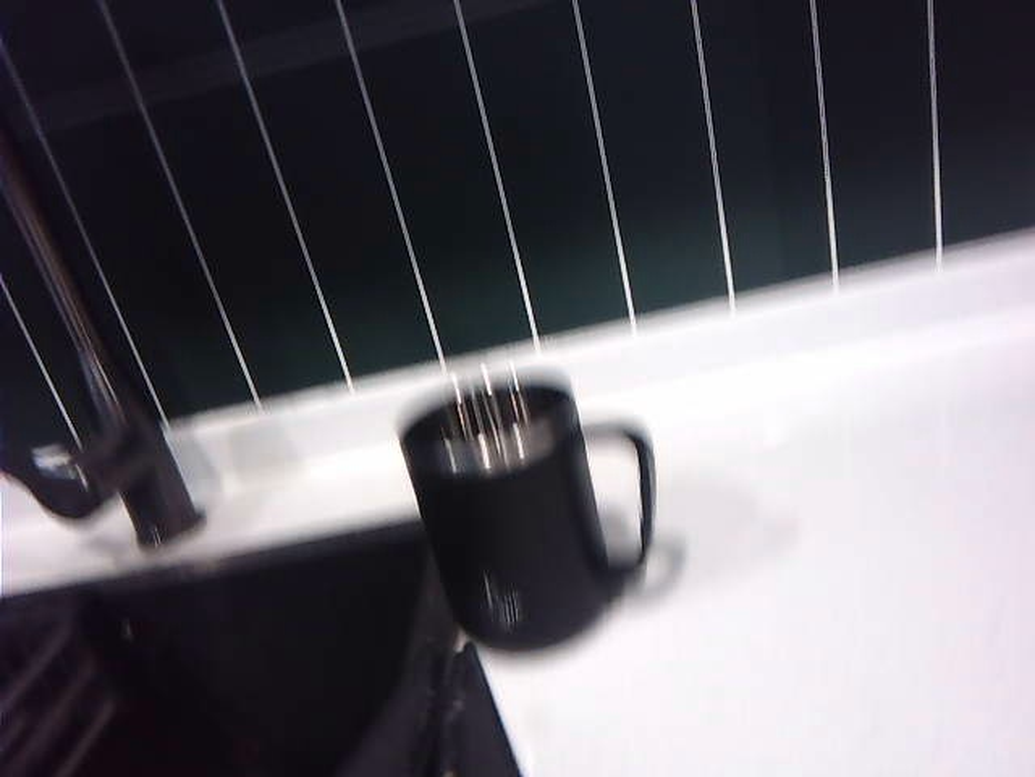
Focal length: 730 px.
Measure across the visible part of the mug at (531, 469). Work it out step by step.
Actual size ≈ 12.5 cm
Edge pixels: (507, 382), (578, 630)
Apparent size = sqrt((578 - 507)^2 + (630 - 382)^2) = 258 px
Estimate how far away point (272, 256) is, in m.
0.56
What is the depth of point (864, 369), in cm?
53.7
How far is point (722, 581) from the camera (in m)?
0.36
